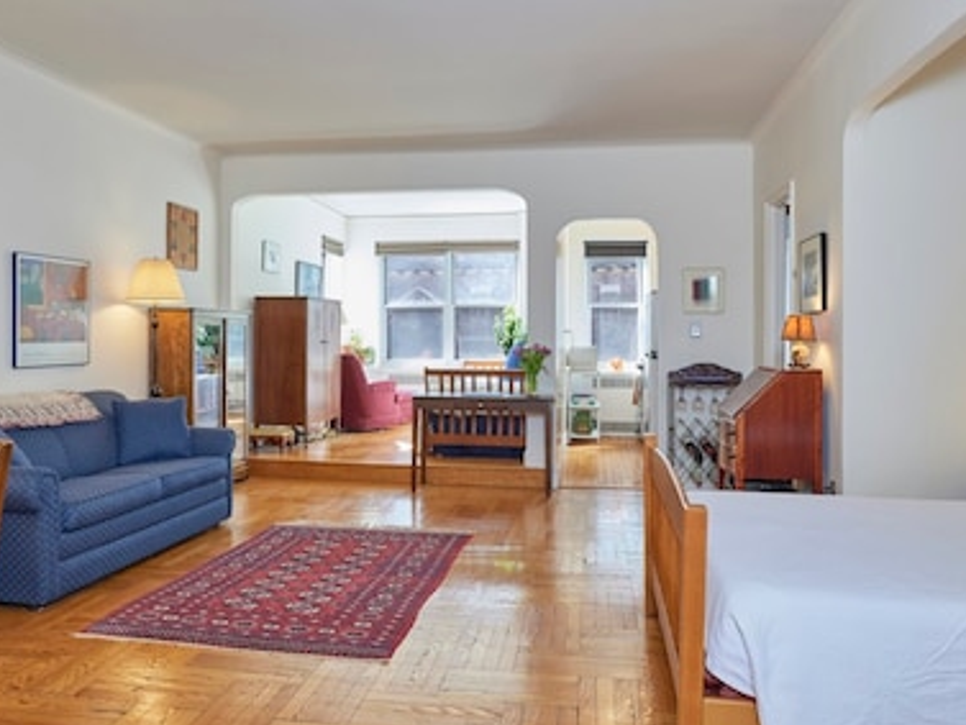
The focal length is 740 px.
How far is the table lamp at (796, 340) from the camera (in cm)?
415.6
